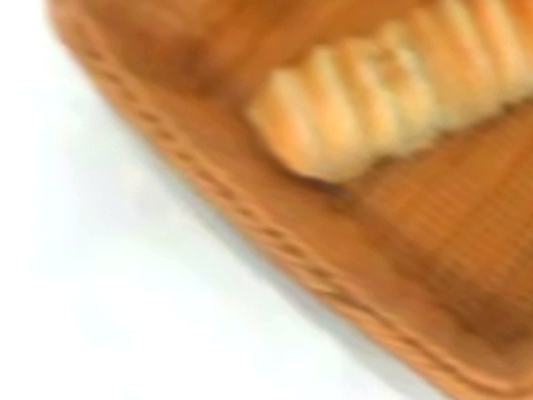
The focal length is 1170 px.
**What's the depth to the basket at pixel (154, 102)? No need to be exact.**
Around 50 centimeters.

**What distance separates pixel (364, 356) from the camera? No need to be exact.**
Around 55 centimeters.

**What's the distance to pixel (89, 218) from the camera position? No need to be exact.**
Around 58 centimeters.

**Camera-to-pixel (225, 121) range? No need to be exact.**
Around 57 centimeters.

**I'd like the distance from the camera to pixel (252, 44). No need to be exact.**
Around 59 centimeters.

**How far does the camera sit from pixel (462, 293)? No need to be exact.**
Around 54 centimeters.

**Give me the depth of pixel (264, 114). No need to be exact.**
Around 54 centimeters.

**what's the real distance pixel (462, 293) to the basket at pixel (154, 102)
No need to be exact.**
Around 16 centimeters.

